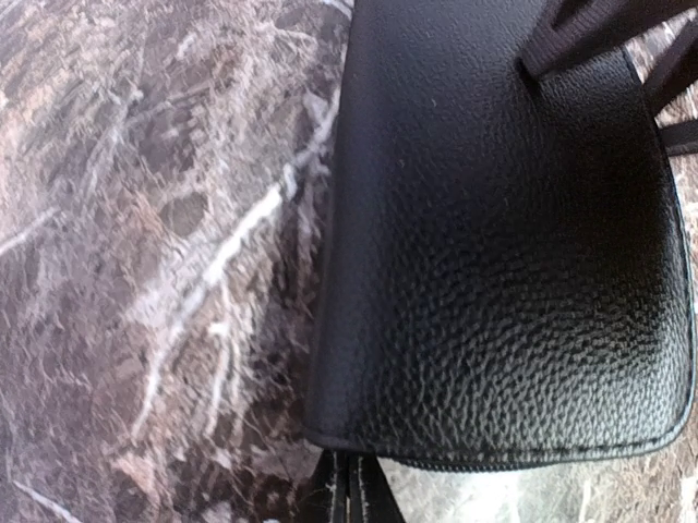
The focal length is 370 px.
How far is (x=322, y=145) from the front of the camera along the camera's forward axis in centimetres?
12.3

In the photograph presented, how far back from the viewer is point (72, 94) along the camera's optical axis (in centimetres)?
12.5

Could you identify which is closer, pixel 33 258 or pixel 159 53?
pixel 33 258

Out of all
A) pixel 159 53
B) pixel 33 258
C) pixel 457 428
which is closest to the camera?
pixel 457 428

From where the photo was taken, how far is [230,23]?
0.137 meters

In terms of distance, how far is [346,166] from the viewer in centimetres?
9.2

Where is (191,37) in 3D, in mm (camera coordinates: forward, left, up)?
(134, 65, 98)

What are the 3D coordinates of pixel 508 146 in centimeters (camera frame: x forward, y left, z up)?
(8.4, -4.2, 2.9)

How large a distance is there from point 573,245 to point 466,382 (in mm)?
41

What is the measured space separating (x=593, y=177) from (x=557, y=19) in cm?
4.5

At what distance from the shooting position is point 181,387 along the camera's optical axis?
102 mm

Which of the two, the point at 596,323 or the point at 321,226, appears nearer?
the point at 596,323

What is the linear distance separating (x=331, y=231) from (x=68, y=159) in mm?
113

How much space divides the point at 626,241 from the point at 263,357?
0.346 feet

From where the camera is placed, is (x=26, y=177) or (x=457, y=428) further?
(x=26, y=177)

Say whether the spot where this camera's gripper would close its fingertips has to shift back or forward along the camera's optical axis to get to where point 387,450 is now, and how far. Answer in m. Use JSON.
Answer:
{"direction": "back", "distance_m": 0.022}

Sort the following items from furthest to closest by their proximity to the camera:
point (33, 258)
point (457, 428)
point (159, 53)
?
point (159, 53) > point (33, 258) > point (457, 428)

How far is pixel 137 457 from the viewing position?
9.5 centimetres

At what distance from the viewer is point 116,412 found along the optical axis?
98mm

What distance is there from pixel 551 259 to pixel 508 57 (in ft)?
0.206

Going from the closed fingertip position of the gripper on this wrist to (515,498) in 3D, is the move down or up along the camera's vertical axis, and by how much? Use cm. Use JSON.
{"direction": "down", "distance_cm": 2.4}

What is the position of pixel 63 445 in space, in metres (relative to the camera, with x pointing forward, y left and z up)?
(0.093, 0.094, -0.062)

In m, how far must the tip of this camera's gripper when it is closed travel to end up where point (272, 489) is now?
0.027

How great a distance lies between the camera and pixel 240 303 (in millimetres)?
109

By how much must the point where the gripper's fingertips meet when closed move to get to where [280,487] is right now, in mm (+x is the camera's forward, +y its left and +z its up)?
(4, 20, -13)

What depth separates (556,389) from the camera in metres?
0.069

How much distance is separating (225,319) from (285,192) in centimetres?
4.4
